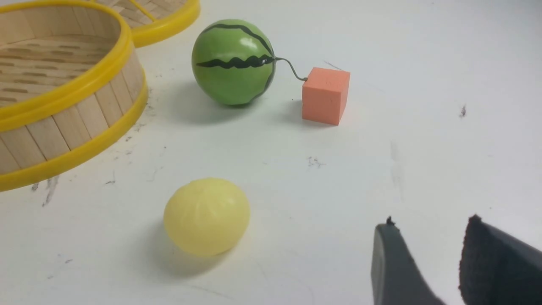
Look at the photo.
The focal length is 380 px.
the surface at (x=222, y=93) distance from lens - 34.4 cm
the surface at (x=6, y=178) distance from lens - 29.5 cm
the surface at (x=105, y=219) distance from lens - 27.8 cm
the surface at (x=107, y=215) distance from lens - 28.0 cm
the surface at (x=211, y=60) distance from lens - 32.4 cm
